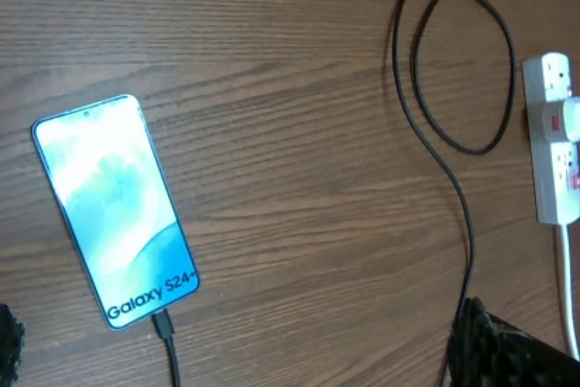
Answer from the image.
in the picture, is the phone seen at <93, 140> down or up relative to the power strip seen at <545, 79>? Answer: Down.
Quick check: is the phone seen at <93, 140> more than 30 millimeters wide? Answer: Yes.
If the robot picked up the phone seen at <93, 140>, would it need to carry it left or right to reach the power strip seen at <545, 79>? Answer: Right.
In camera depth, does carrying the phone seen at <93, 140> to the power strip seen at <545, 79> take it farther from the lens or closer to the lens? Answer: Farther.
